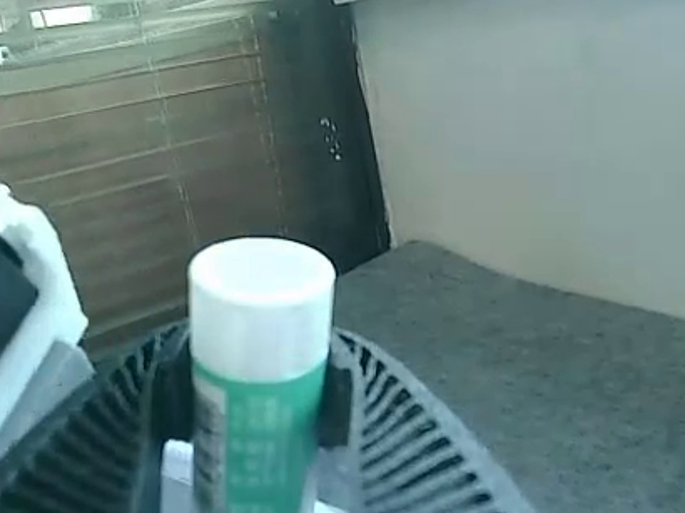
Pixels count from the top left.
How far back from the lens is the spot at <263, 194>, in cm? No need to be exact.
72 centimeters.
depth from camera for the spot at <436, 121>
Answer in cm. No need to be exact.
65 centimeters.
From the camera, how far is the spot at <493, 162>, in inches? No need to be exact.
24 inches.
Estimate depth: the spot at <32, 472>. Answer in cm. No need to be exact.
9 centimeters.
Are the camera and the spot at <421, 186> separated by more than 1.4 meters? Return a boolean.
False
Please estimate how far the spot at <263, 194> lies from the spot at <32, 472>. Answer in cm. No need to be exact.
64 centimeters.
